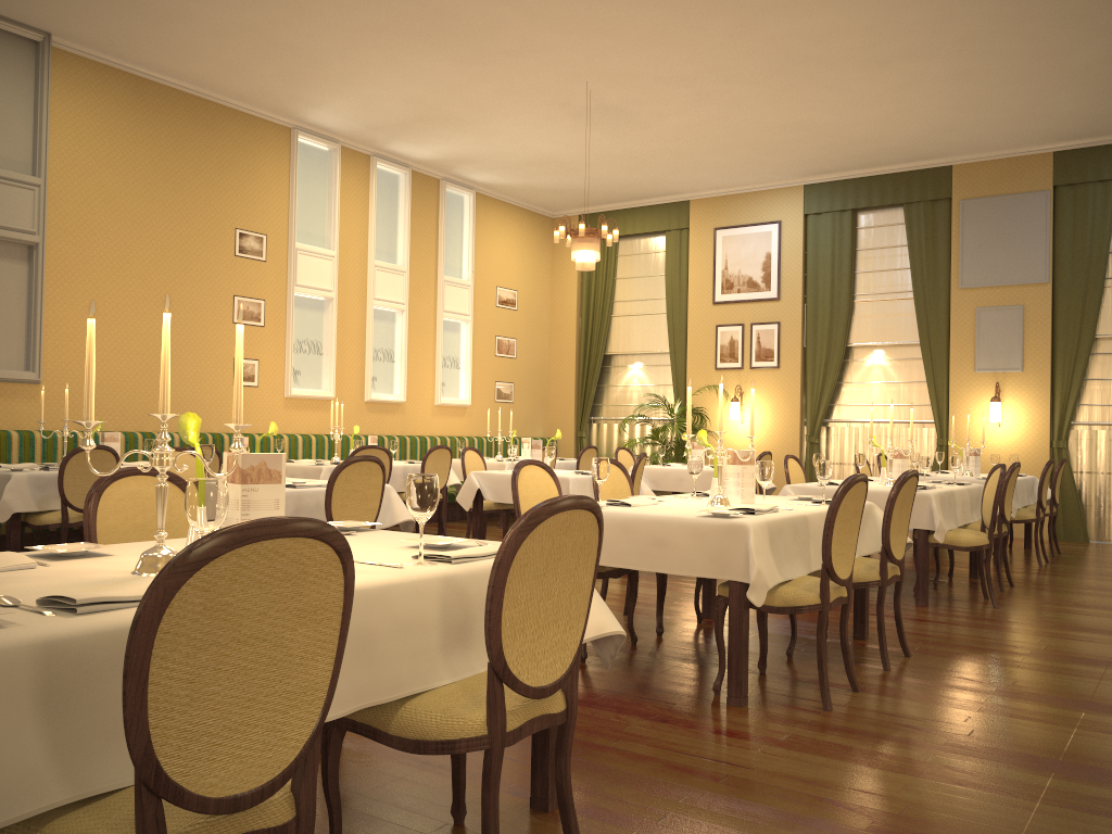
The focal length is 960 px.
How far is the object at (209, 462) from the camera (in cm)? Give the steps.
Opposite edges: (201, 444), (207, 473)
Actual size ≈ 17.4 cm
Size in the image = sqrt((207 - 201)^2 + (473 - 444)^2) = 30 px
Depth = focal length * actual size / size in the image = 960 * 17.4 / 30 = 556.8 cm
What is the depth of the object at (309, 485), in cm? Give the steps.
Opposite edges: (286, 485), (326, 485)
Actual size ≈ 22.9 cm
Size in the image = 326 - 286 = 40 px
Depth = focal length * actual size / size in the image = 960 * 22.9 / 40 = 549.6 cm
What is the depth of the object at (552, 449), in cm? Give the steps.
Opposite edges: (558, 428), (549, 466)
Actual size ≈ 34.0 cm
Size in the image = sqrt((558 - 549)^2 + (466 - 428)^2) = 39 px
Depth = focal length * actual size / size in the image = 960 * 34.0 / 39 = 836.9 cm
